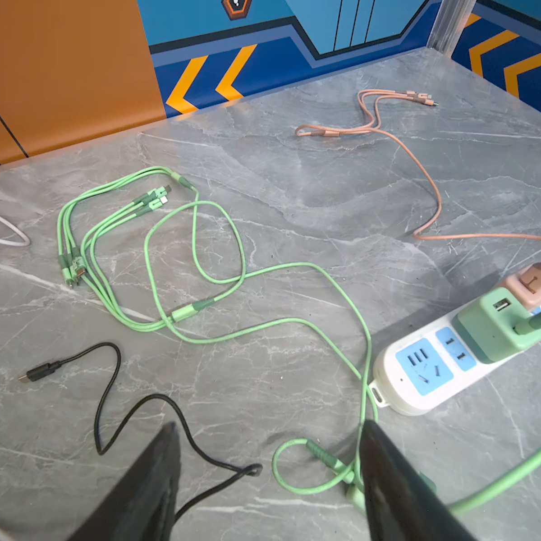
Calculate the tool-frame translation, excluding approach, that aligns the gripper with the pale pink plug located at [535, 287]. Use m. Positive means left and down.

(-0.191, 0.026)

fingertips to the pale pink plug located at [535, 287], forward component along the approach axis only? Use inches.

5.0

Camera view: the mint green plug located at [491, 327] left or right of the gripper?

right

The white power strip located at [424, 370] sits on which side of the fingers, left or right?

right

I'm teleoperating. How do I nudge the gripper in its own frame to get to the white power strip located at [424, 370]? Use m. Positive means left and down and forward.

(-0.119, 0.089, 0.115)

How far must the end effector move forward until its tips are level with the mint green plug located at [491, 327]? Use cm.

11.4

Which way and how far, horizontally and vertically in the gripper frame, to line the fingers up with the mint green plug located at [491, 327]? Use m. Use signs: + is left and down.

(-0.158, 0.049)

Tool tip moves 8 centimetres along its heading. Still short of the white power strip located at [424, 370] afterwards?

Yes.

